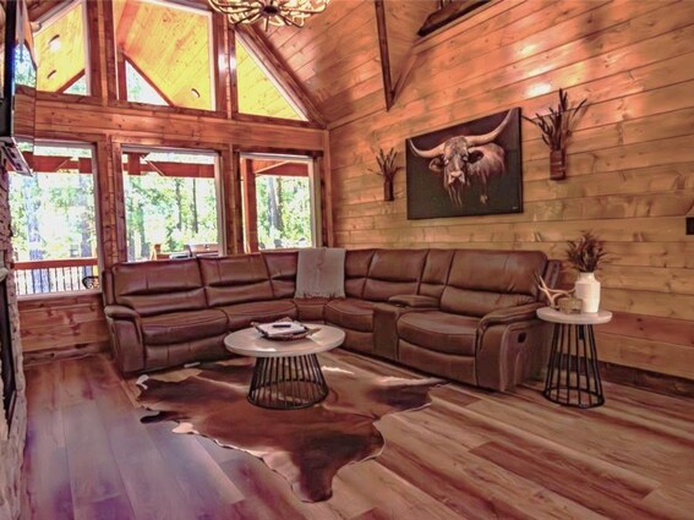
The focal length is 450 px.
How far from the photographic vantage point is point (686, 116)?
2.88 meters

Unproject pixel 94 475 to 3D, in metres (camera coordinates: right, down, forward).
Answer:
(-1.24, 1.06, 2.17)

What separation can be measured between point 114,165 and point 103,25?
148 cm

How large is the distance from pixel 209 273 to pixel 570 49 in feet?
12.5

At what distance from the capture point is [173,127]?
16.4 ft

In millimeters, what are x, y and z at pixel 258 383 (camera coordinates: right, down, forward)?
(-640, 895, 3233)

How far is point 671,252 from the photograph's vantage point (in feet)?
9.78

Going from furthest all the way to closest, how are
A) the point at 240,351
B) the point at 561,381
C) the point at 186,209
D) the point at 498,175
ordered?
the point at 186,209 → the point at 498,175 → the point at 561,381 → the point at 240,351

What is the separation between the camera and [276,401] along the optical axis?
3031 millimetres

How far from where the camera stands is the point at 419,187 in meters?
4.77

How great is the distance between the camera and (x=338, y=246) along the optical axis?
618 cm

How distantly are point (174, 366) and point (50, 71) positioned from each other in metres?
3.16

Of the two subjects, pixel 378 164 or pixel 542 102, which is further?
pixel 378 164

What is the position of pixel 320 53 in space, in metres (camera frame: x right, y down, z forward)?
(-0.32, -2.43, 5.26)

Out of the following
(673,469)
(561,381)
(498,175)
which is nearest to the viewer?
(673,469)

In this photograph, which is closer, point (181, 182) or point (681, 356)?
point (681, 356)

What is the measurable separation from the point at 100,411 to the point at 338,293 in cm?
269

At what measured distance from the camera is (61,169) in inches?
178

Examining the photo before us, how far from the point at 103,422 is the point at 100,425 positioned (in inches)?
1.4

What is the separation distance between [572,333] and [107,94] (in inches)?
196

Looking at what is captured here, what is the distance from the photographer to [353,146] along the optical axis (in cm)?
574

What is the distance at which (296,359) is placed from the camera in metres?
3.50

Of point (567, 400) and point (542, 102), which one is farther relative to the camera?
point (542, 102)
